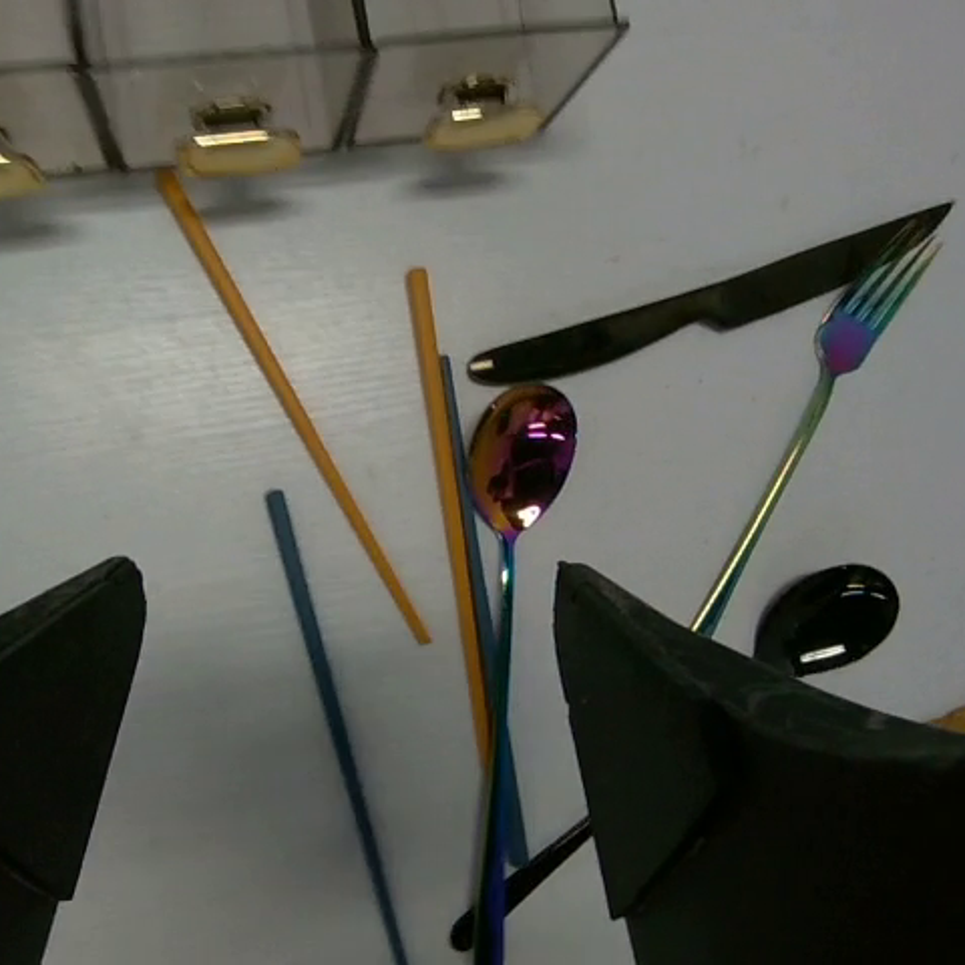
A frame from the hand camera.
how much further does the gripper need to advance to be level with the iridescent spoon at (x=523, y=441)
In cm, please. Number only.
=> 10.3
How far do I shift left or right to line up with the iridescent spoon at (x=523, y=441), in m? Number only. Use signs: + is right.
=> +0.056
